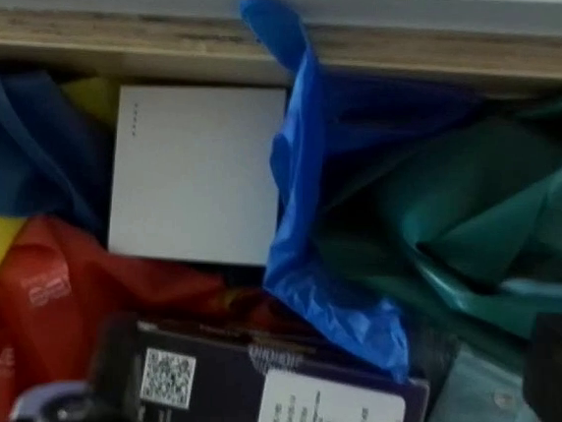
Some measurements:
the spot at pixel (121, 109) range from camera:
12.1 in
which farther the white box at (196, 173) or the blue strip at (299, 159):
The white box
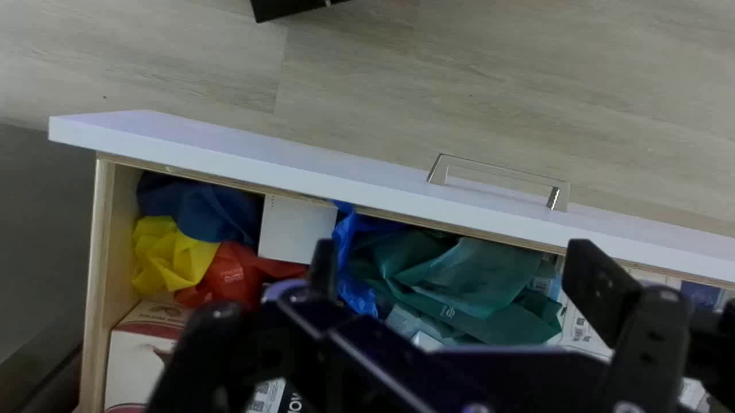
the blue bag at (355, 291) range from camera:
16.3 in
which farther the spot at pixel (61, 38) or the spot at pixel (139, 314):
The spot at pixel (61, 38)
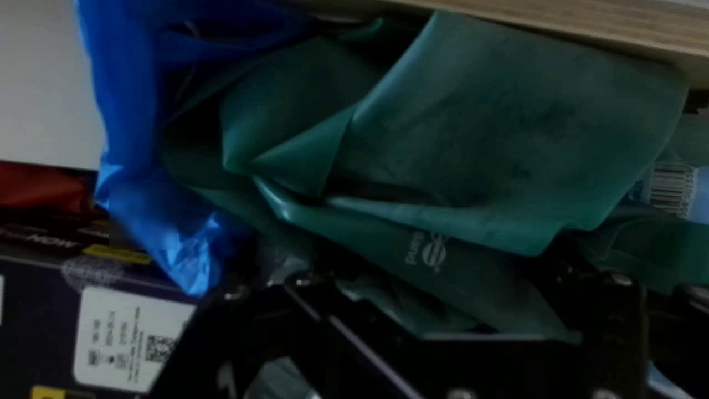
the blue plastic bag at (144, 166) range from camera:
6.0 in
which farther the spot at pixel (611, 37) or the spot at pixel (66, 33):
The spot at pixel (66, 33)
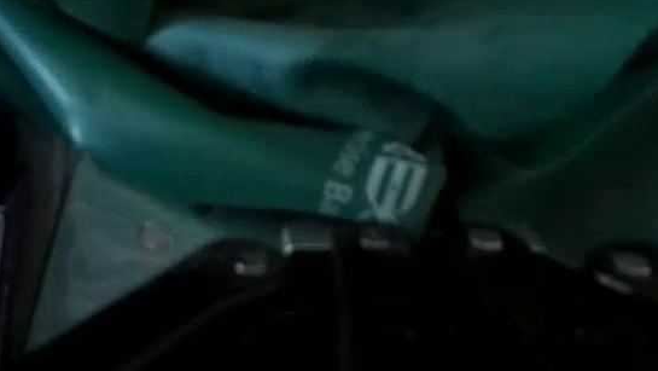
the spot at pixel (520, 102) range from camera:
6.0 in
